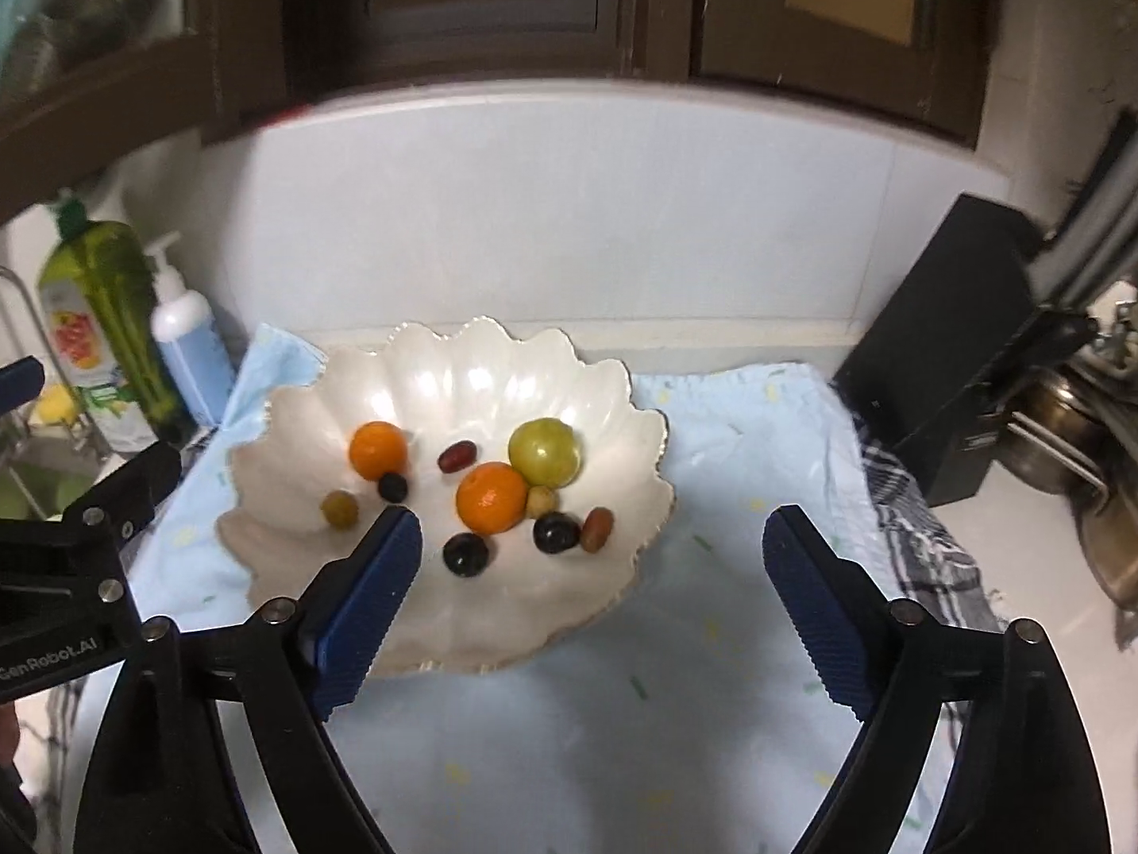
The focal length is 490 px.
Which direction, right or left as seen in the image, should the black knife block at <923, 373> be nudged to get it farther from the green round fruit at <543, 453>? Right
Which half, bottom or top, does the black knife block at <923, 373> occupy after the frame is given a three-quarter turn anticlockwise? Bottom
